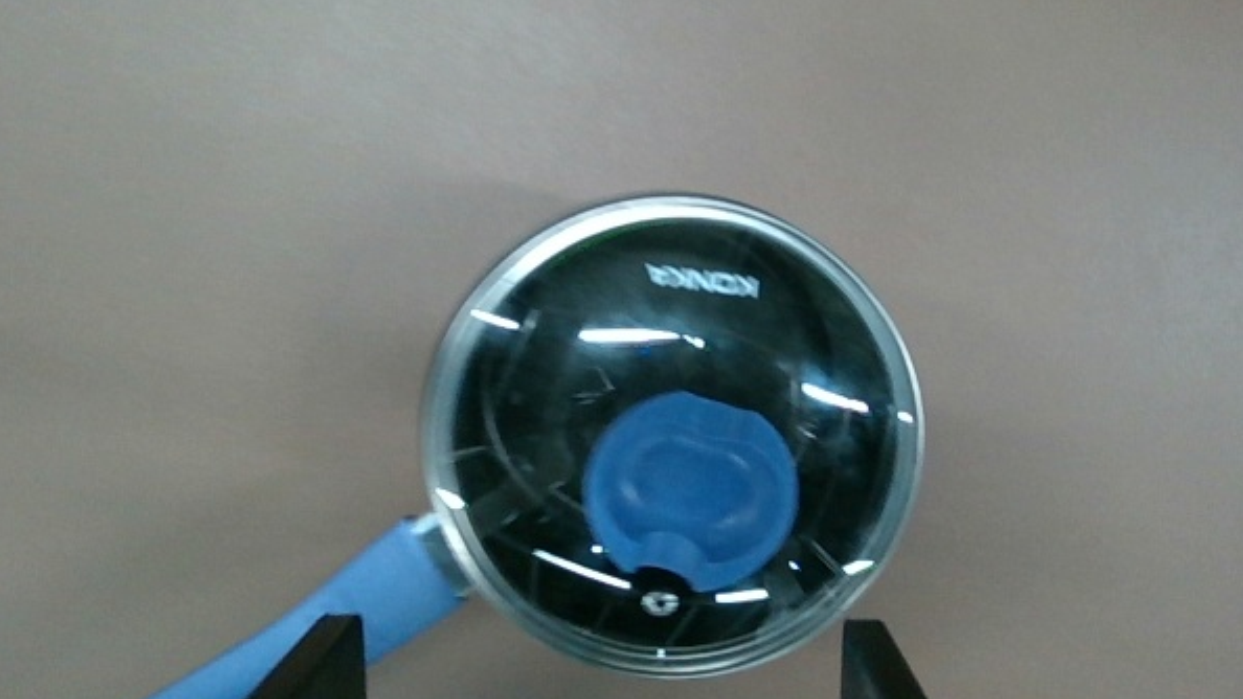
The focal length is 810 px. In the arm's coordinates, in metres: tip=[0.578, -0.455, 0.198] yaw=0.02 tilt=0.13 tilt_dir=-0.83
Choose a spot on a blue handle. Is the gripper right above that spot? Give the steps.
Blue handle: pixel (254, 641)
Where the gripper would land: (600, 497)
Error right in the image ≈ -0.121 m
Error up in the image ≈ -0.066 m
Image right, in the arm's axes = (cos(yaw), sin(yaw)) = (cos(0.02), sin(0.02)) = (1.000, 0.020)
Image up, in the arm's axes = (-sin(yaw), cos(yaw)) = (-0.020, 1.000)
Move = error right × image right + error up × image up = -0.121 × (1.000, 0.020) + (-0.066) × (-0.020, 1.000) = (-0.120, -0.068) m
New position = tip + move = (0.578, -0.455) + (-0.120, -0.068) = (0.458, -0.523) m
Length of the move = √((-0.120)² + (-0.068)²) = 0.138 m
Lined up (within 0.02 m)? 0.138 ≥ 0.02, so no
